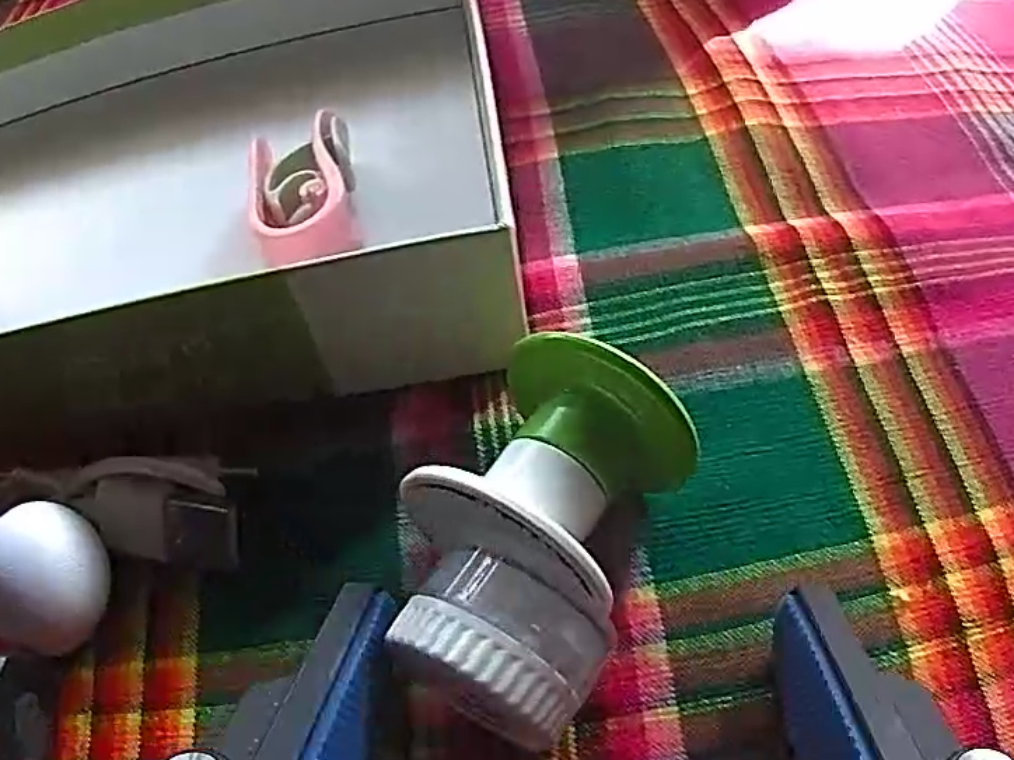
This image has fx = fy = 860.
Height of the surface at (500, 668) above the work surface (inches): 0.8
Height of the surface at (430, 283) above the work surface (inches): 1.0
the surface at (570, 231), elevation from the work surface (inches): 0.0
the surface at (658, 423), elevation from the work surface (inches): 0.9
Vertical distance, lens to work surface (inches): 4.9
